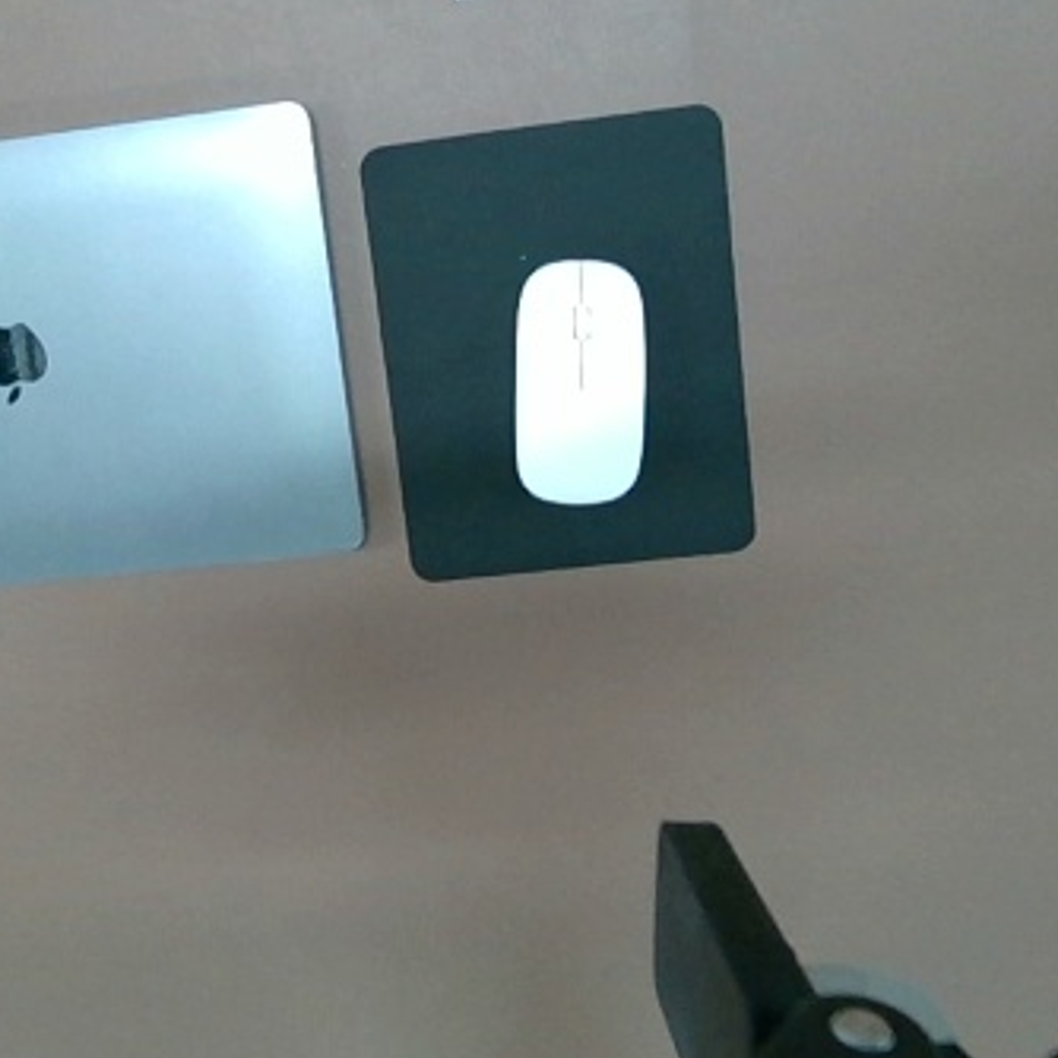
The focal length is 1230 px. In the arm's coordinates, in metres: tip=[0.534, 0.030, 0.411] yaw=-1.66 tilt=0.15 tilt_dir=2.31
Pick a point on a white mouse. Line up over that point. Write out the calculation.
White mouse: pixel (578, 403)
Where the gripper would land: (441, 346)
Gap right in the picture ~ 0.064 m
Gap up in the picture ~ -0.027 m
Picture right, in the arm's axes = (cos(yaw), sin(yaw)) = (cos(-1.66), sin(-1.66)) = (-0.089, -0.996)
Picture up, in the arm's axes = (-sin(yaw), cos(yaw)) = (0.996, -0.089)
Move = gap right * picture right + gap up * picture up = 0.064 * (-0.089, -0.996) + (-0.027) * (0.996, -0.089) = (-0.033, -0.061) m
Target = tip + move = (0.534, 0.030) + (-0.033, -0.061) = (0.501, -0.031) m
Length of the move = sqrt((-0.033)**2 + (-0.061)**2) = 0.069 m
Lined up before moving (within 0.02 m)? 0.069 >= 0.02, so no
